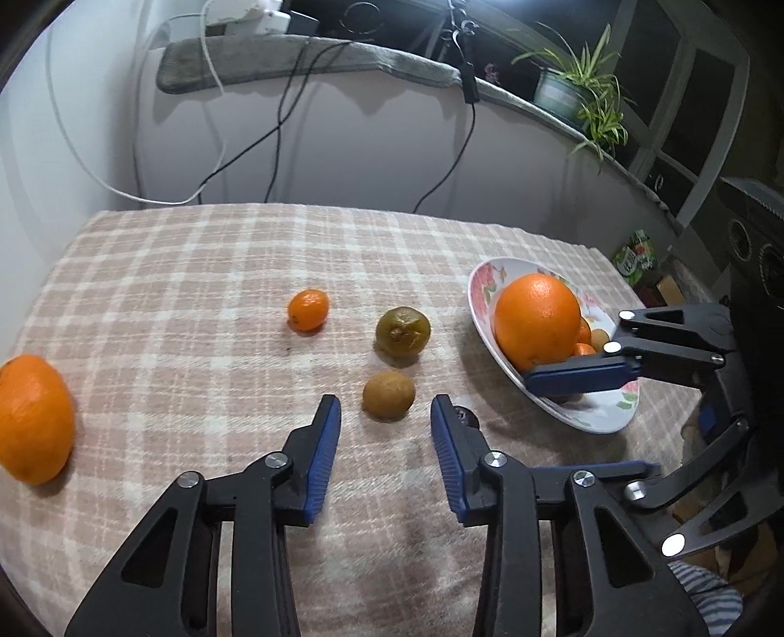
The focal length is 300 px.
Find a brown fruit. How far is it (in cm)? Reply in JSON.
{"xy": [387, 394], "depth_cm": 15.3}
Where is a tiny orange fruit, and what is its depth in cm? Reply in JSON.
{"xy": [308, 308], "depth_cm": 17.9}
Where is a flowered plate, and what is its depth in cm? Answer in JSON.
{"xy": [600, 412], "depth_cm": 17.4}
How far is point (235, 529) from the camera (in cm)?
5.0
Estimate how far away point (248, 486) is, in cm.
6.4
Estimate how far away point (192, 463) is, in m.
0.113
